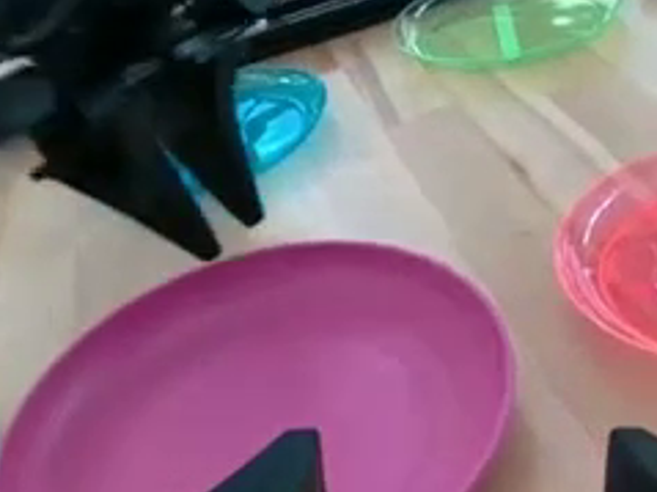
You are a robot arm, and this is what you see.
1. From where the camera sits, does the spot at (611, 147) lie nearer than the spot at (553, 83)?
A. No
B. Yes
B
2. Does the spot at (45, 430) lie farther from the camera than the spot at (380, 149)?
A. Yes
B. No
B
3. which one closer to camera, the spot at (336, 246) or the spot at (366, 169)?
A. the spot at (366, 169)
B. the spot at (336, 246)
B
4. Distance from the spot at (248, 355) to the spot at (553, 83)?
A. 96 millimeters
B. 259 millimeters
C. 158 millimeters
B
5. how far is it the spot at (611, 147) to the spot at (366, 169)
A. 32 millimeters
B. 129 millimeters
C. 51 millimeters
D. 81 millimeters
B
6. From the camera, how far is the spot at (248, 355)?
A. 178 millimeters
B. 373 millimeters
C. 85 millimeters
B
